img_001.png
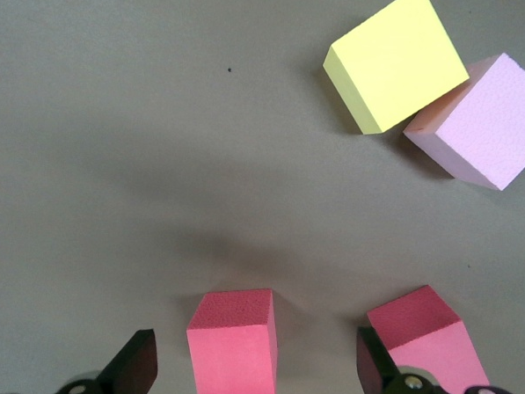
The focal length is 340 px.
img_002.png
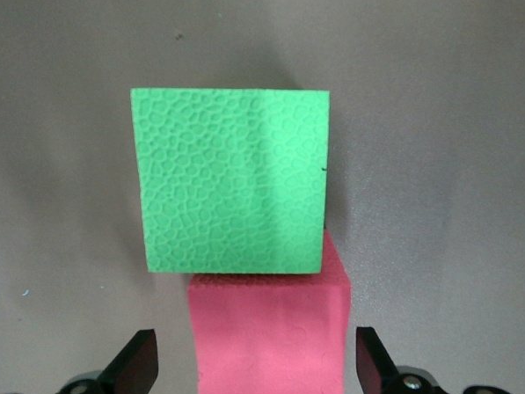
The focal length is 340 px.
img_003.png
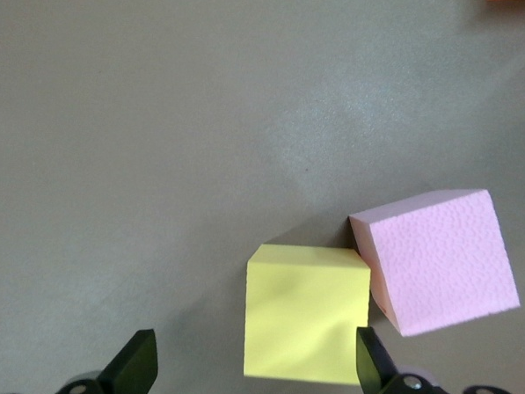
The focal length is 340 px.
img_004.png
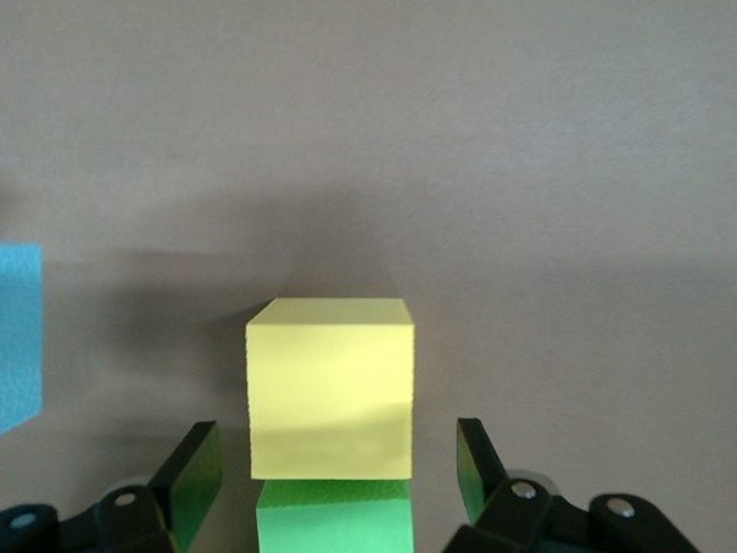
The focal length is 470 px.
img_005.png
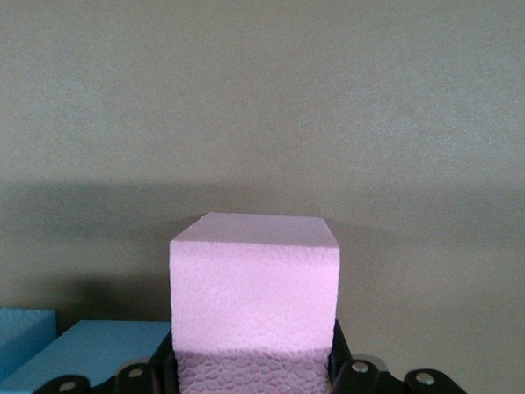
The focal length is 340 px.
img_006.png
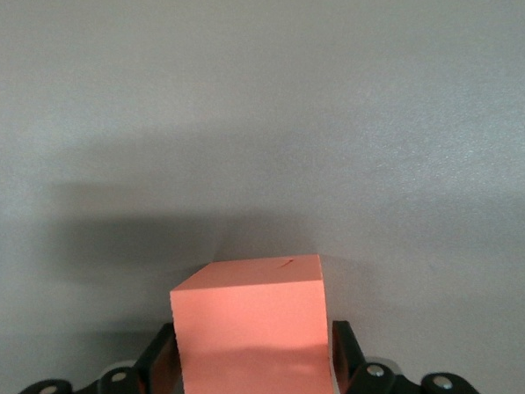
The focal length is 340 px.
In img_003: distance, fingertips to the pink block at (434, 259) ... 9 centimetres
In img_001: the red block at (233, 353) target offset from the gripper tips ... left by 2 centimetres, down by 5 centimetres and forward by 8 centimetres
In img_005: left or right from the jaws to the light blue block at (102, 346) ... left
